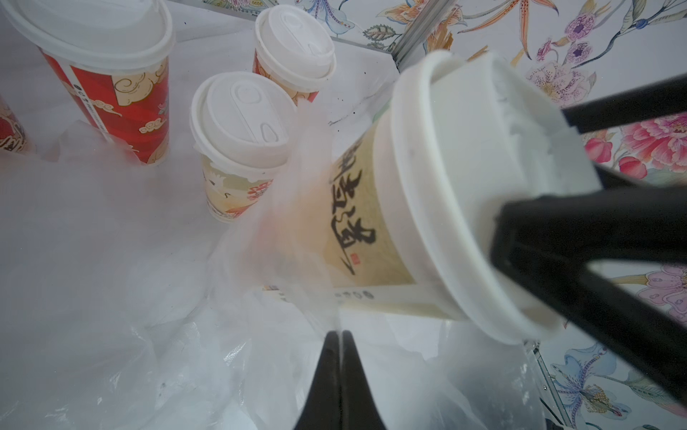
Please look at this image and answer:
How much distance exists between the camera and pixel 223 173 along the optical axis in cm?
19.3

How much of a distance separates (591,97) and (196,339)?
712 millimetres

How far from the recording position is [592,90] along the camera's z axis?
1.411 ft

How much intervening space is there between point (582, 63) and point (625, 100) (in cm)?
55.1

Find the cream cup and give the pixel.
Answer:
(386, 222)

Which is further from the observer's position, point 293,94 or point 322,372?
point 293,94

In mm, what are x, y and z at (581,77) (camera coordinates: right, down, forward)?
(442, -225, 439)

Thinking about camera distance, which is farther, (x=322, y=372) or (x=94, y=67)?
(x=94, y=67)

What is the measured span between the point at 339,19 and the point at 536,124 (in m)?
0.642

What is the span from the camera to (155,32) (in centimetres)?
17.7

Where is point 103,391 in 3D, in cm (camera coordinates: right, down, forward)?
(-21.8, 15.7, 22.1)

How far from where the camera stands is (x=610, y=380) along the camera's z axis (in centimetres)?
46.9

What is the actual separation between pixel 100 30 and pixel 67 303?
0.228 m

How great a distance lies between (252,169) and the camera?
181 millimetres

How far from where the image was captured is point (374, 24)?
2.024 ft

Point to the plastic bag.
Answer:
[293, 219]

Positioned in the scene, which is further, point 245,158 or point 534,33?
point 534,33

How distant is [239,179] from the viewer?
195mm

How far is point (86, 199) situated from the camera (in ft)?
0.843
